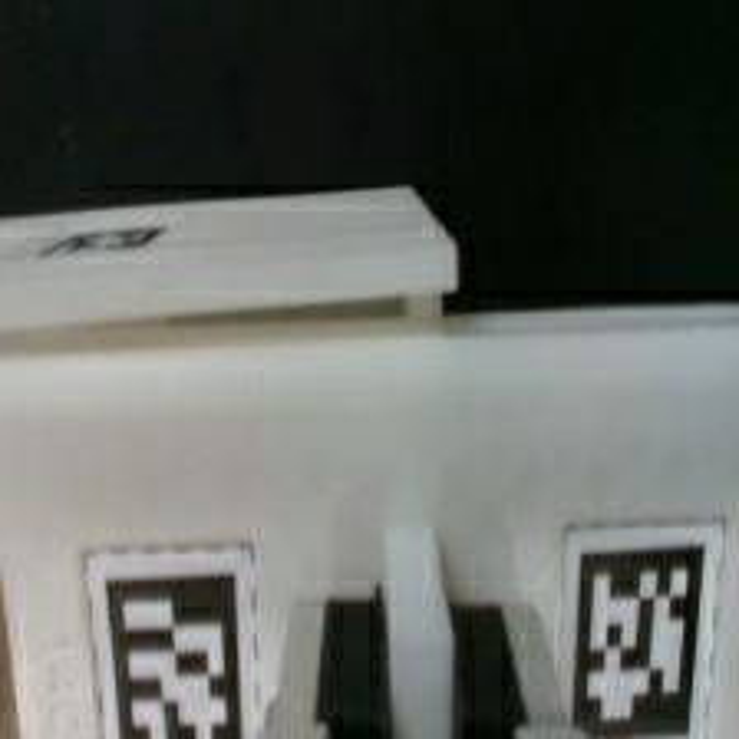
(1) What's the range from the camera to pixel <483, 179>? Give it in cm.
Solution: 12.9 centimeters.
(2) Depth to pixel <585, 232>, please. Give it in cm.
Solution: 13.2 centimeters.
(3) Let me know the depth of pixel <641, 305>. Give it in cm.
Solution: 13.5 centimeters.
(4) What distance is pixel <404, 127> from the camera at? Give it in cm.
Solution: 12.6 centimeters.
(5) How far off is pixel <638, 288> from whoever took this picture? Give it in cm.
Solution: 13.5 centimeters.
